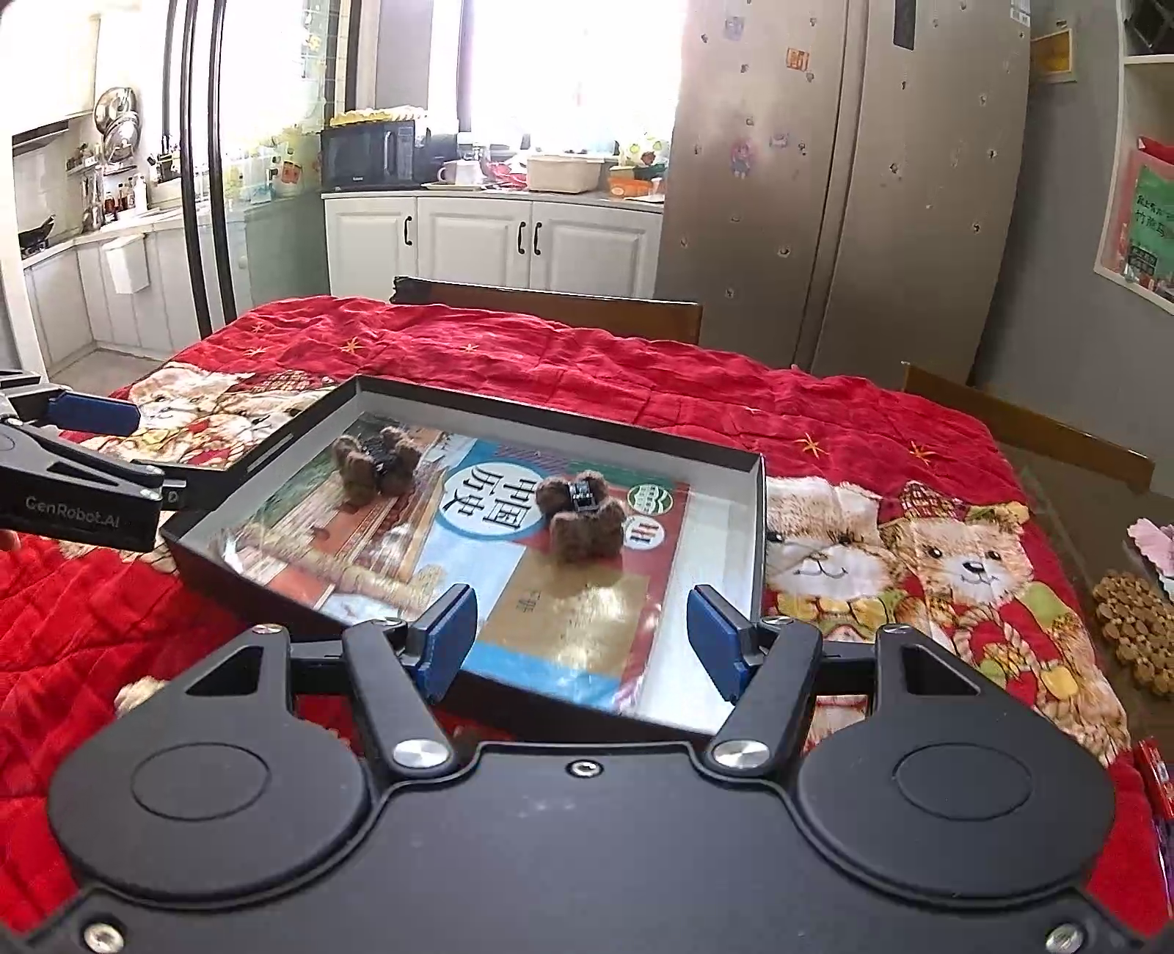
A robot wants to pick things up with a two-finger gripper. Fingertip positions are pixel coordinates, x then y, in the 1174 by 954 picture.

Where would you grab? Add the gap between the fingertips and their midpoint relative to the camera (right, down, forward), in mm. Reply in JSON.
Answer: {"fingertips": [[338, 496], [427, 469]], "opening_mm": 63, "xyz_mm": [-130, 14, 340]}

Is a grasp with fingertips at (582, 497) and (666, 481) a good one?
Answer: No

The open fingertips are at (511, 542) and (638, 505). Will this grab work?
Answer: Yes

